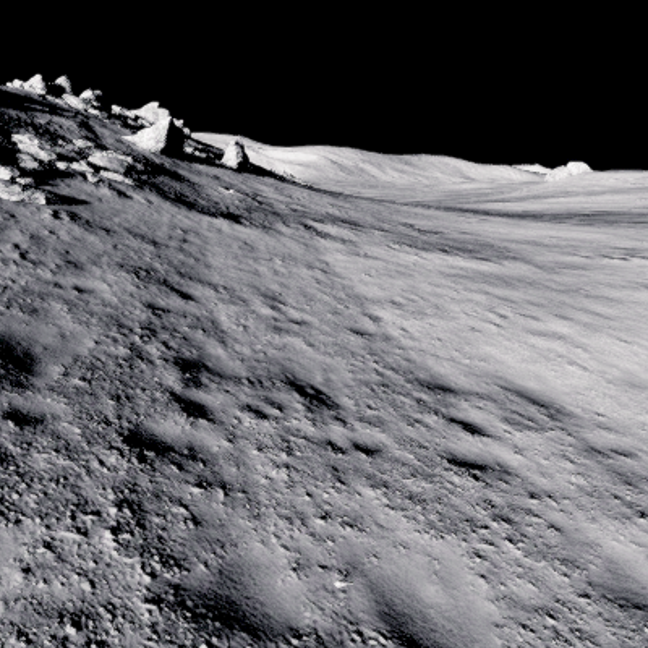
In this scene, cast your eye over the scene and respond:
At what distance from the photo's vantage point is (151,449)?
5776mm

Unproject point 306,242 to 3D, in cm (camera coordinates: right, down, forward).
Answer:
(-64, -280, 1742)

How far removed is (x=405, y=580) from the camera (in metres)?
5.07

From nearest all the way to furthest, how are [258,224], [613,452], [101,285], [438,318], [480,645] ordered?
[480,645] < [613,452] < [101,285] < [438,318] < [258,224]

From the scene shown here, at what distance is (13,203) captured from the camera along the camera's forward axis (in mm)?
12485

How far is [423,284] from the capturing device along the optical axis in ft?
47.7

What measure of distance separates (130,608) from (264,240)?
517 inches

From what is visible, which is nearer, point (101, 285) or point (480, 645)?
point (480, 645)

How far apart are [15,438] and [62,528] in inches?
54.6

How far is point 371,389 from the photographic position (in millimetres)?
8556

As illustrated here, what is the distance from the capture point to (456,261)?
17.6 metres

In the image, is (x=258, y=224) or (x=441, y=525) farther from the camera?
(x=258, y=224)

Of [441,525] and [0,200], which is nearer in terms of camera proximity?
[441,525]

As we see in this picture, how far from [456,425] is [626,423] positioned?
319cm

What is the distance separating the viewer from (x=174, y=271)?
11.5 m

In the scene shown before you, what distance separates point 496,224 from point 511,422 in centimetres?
2069

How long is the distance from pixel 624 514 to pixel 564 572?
1.69 m

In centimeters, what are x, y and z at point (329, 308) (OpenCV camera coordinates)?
(8, -37, 1171)

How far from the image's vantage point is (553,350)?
1132 centimetres

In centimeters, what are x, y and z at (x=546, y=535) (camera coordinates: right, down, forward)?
(248, 237, 619)

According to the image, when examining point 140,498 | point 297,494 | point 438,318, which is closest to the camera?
point 140,498

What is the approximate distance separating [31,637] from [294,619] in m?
1.98

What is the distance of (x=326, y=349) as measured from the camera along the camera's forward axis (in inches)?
381
